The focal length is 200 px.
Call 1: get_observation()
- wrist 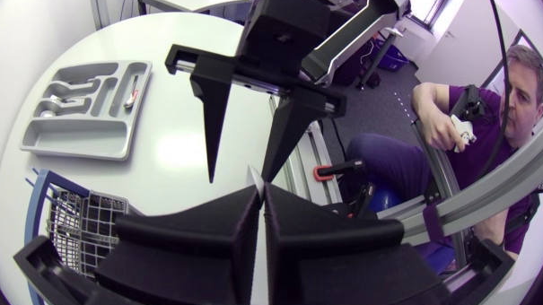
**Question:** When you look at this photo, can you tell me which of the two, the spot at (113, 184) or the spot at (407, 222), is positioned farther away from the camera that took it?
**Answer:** spot at (113, 184)

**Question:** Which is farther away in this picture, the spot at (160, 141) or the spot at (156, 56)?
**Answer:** spot at (156, 56)

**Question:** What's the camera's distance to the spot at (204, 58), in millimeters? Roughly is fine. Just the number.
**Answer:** 132

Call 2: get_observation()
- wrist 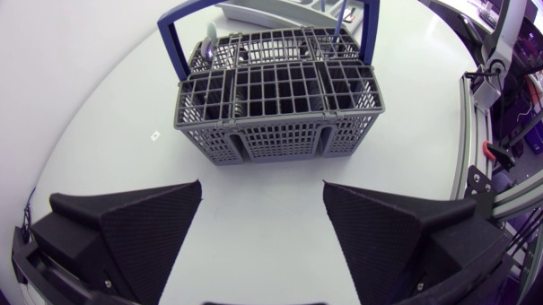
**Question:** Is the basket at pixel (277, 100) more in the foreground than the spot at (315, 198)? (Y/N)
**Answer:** Y

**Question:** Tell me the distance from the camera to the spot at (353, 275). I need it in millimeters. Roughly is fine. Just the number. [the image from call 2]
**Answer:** 72

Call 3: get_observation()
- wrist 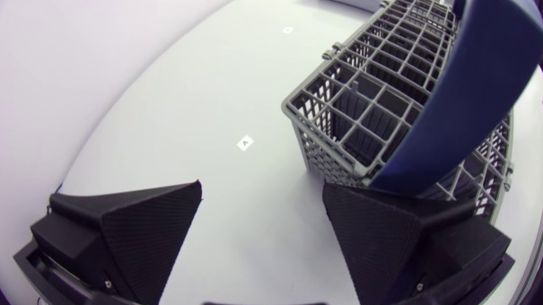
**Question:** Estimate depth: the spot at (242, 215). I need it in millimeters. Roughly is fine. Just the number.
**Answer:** 216

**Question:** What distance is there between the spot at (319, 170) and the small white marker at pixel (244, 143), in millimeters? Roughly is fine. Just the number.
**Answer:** 101

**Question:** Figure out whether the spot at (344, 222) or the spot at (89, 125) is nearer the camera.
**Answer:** spot at (344, 222)

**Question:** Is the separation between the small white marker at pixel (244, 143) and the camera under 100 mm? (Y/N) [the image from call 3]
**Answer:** N

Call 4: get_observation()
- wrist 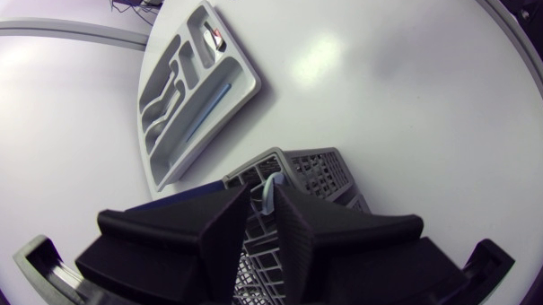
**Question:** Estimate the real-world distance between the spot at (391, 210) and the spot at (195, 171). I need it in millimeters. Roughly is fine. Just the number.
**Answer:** 365

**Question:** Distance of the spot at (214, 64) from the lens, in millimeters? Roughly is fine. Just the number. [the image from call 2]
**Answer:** 223

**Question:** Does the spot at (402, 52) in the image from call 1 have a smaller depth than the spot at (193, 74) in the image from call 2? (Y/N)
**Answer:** N

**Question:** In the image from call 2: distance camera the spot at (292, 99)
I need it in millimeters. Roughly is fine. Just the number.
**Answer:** 192

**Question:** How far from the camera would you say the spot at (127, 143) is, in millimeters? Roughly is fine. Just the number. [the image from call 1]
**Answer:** 317

